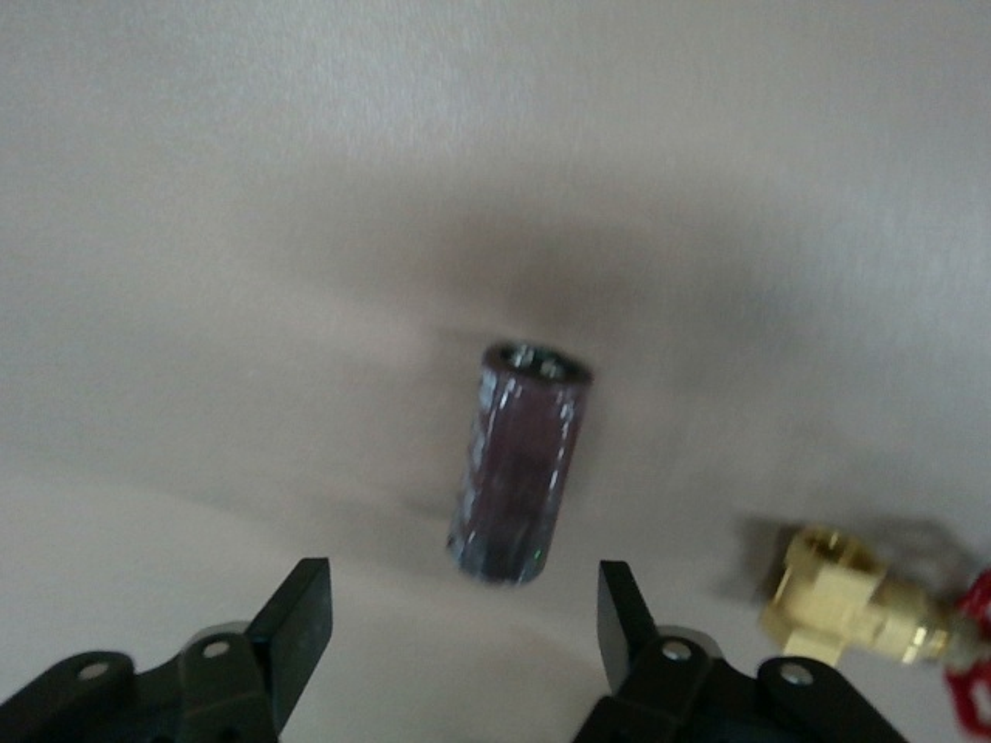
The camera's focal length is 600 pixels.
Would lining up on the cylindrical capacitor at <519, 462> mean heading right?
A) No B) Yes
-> B
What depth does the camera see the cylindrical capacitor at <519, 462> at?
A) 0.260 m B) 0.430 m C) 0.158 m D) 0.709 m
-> C
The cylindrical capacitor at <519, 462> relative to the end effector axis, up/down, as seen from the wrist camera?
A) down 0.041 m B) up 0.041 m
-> B
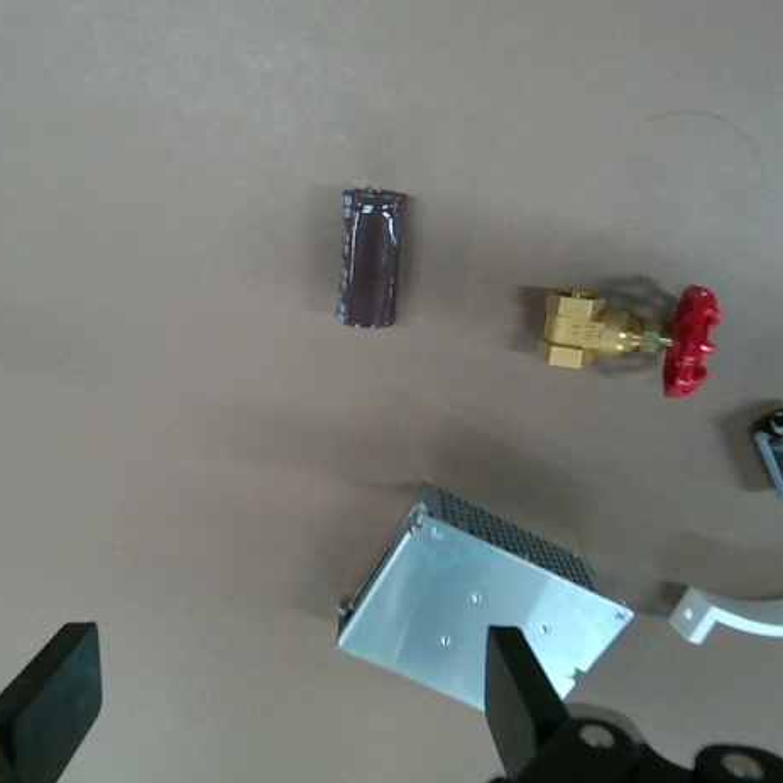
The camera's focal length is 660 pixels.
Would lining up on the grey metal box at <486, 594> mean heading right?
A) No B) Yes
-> B
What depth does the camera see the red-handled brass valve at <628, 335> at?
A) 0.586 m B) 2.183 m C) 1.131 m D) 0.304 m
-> D
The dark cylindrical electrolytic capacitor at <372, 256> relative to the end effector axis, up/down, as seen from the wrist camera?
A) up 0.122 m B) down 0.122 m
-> A
